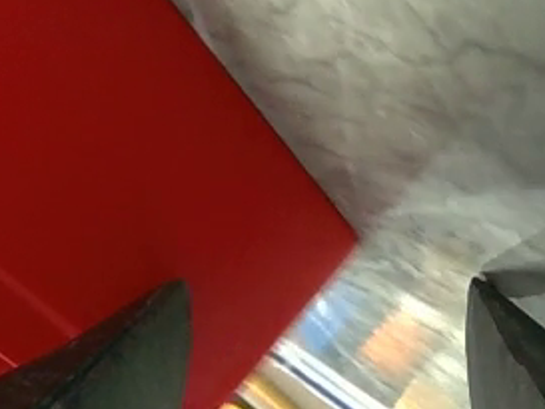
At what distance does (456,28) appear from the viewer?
0.278ft

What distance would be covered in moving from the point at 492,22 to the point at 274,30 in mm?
47

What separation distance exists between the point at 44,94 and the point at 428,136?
6.4 cm

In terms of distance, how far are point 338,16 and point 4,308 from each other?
3.08 inches

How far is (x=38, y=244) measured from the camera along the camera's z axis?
14.0 centimetres

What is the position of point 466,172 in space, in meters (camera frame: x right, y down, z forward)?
(0.028, -0.005, 0.112)

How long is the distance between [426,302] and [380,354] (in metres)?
0.10

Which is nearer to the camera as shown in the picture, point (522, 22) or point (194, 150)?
point (522, 22)

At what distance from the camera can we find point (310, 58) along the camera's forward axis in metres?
0.12

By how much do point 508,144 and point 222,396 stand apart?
9.4 centimetres

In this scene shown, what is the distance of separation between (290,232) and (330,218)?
0.01 metres

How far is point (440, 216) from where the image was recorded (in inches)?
5.22

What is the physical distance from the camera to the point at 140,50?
0.458 feet

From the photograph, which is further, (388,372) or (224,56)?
(388,372)

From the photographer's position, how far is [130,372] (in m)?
0.11

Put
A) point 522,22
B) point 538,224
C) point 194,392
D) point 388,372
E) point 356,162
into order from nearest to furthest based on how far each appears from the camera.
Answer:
point 522,22
point 538,224
point 356,162
point 194,392
point 388,372

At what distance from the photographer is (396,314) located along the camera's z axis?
211 millimetres

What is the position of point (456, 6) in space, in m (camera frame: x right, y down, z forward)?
(0.020, -0.021, 0.082)

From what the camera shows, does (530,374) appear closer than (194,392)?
Yes

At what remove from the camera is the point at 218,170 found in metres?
0.15

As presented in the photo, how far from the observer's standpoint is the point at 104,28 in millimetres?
136

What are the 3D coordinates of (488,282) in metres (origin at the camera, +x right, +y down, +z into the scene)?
(0.039, 0.014, 0.140)

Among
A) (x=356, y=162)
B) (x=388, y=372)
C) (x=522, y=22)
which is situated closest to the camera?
(x=522, y=22)
